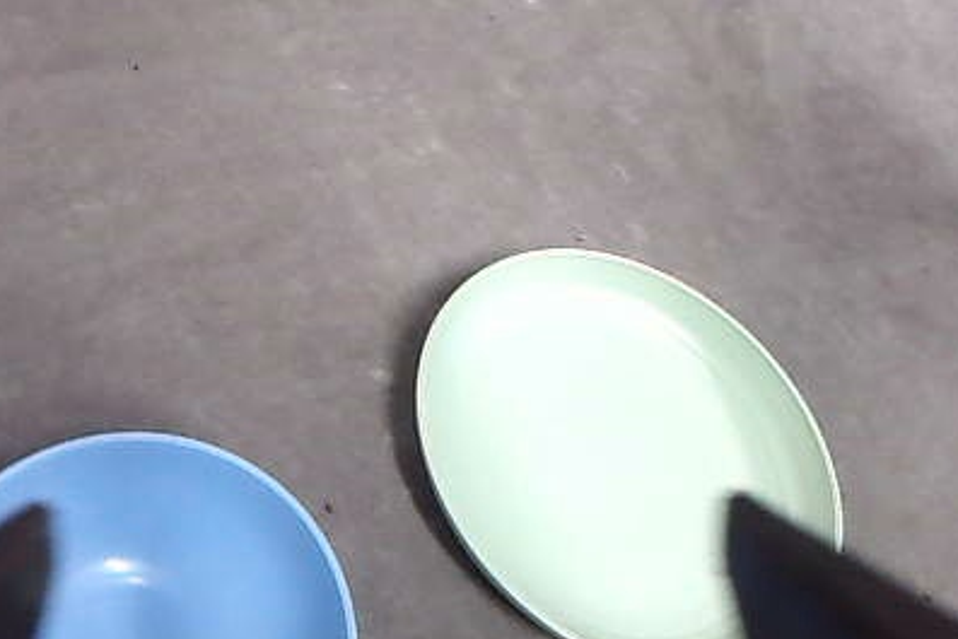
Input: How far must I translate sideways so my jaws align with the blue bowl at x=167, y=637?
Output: 0.078 metres to the left
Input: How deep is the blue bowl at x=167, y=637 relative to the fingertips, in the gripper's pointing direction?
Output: 0.205 metres
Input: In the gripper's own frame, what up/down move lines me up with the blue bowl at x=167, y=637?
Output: 0.182 metres down
